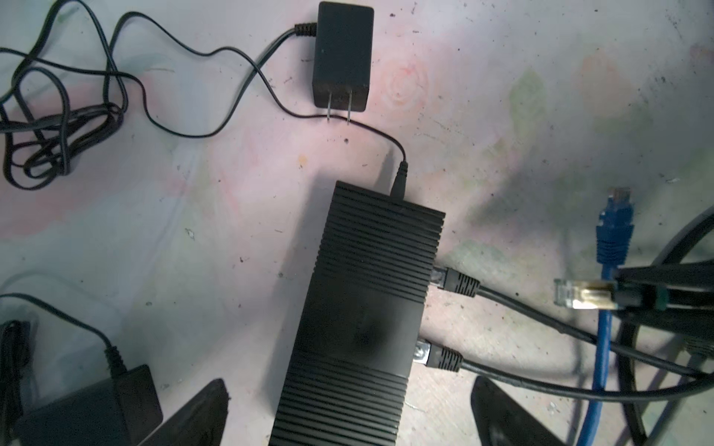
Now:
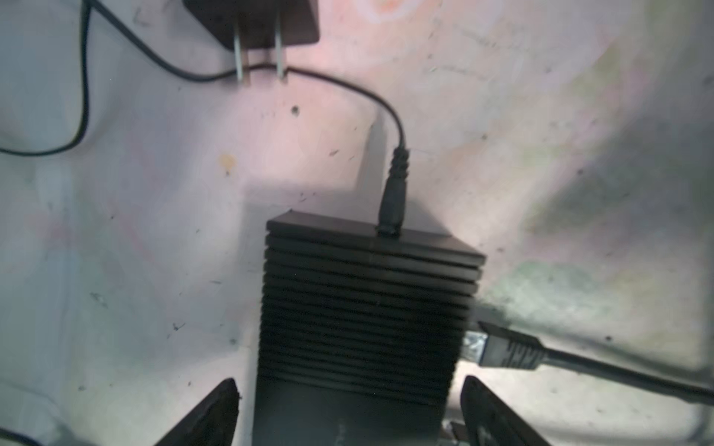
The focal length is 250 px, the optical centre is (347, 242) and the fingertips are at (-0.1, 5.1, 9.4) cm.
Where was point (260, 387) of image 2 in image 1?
[313, 282]
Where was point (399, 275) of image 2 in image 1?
[401, 217]
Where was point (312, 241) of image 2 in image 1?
[358, 193]
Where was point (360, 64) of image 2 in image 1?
[383, 125]
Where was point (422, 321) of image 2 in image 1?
[412, 246]
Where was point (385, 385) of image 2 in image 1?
[388, 284]
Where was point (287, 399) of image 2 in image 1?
[329, 289]
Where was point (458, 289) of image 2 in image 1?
[432, 229]
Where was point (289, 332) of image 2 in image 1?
[337, 245]
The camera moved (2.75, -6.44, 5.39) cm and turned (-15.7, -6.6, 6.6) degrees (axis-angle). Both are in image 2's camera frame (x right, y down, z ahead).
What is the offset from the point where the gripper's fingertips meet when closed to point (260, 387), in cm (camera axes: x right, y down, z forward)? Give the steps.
Match in image 1: (313, 282)
Lens distortion: small
Without the rotation = (313, 282) rotated by (15.7, 6.6, -6.6) degrees = (343, 215)
Shift in y = 215 − 387 = -172 px
Pixels from centre = 215 − 242 = -27 px
Depth = (focal length × move down − pixels from centre × move ahead) ÷ shift = (250 × (-6.44) − (-27) × 5.39) ÷ (-172) = (-1610 − (-145.53)) ÷ (-172) = -1464.47 ÷ (-172) = 8.5 cm
Right of the camera ≈ -2.9 cm
Down from the camera ≈ 4.5 cm
Offset = (right, down, depth) − fingertips = (-2.9, 4.5, 8.5) − (-0.1, 5.1, 9.4) = (-2.8, -0.6, -0.9) cm
Between the fingers? maybe
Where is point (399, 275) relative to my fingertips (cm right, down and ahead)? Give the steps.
Match in image 1: (401, 217)
Lens distortion: small
Without the rotation = (401, 217) rotated by (15.7, 6.6, -6.6) degrees = (430, 133)
Shift in y = 133 − 275 = -142 px
Pixels from centre = 133 − 242 = -109 px
Depth = (focal length × move down − pixels from centre × move ahead) ÷ shift = (250 × (-6.44) − (-109) × 5.39) ÷ (-142) = (-1610 − (-587.51)) ÷ (-142) = -1022.49 ÷ (-142) = 7.2 cm
Right of the camera = (x − centre x) × depth ÷ focal length = (399 − 347) × 7.2 ÷ 250 = 1.5 cm
Down from the camera = (y − centre y) × depth ÷ focal length = (275 − 242) × 7.2 ÷ 250 = 1.0 cm
Offset = (right, down, depth) − fingertips = (1.5, 1.0, 7.2) − (-0.1, 5.1, 9.4) = (1.6, -4.1, -2.2) cm
Between the fingers? no
